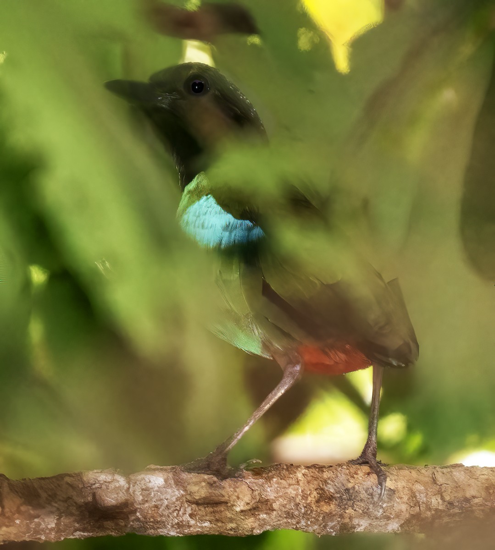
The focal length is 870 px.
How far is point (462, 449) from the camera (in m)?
0.350
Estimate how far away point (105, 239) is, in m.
0.329
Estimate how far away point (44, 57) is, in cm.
32.6
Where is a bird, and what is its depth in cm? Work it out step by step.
Location: (263, 264)
Edge pixels: (161, 72), (385, 485)
Size in pixels = sqrt((385 - 161)^2 + (485 - 72)^2) = 470 px
Actual size ≈ 18.0 cm
Distance from the camera = focal length * actual size / size in pixels = 870 * 18.0 / 470 = 33.3 cm
